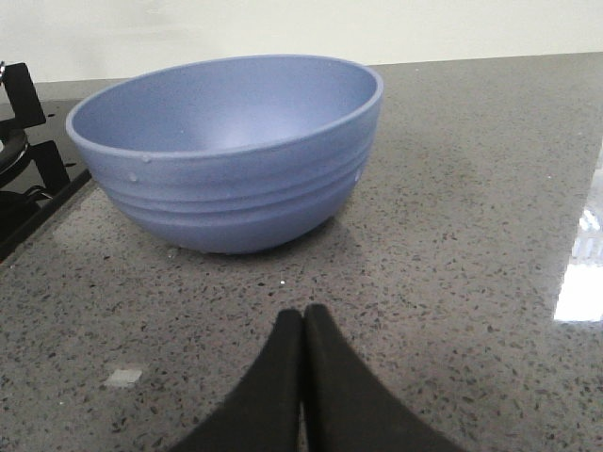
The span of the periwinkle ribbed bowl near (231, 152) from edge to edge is 12.1 centimeters.
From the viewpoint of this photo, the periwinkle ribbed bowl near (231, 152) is 16.4 centimeters away.
